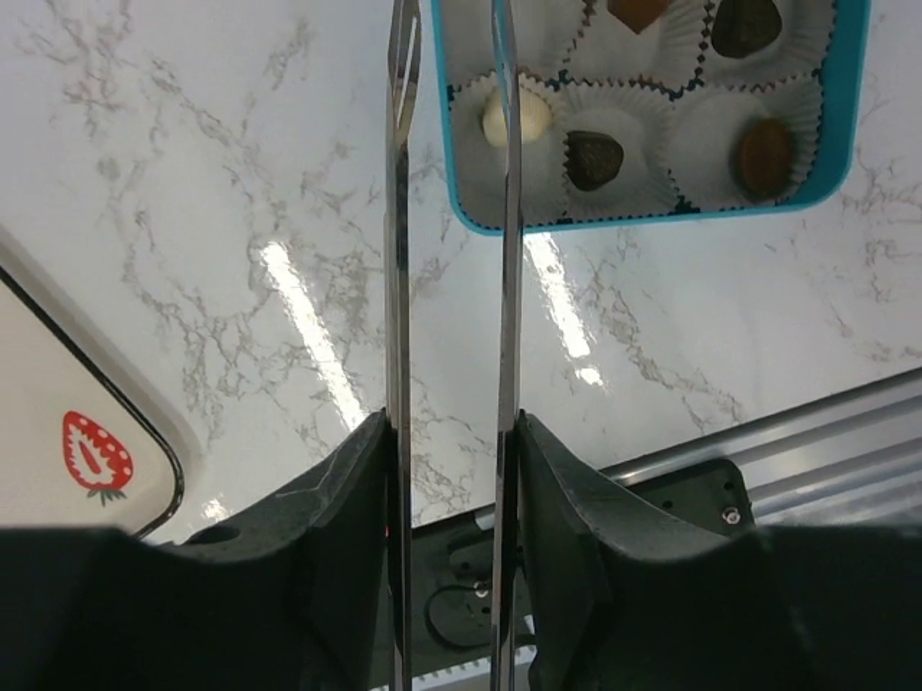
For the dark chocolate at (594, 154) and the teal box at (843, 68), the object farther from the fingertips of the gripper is the teal box.
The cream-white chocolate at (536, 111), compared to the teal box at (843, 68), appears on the left side in the image.
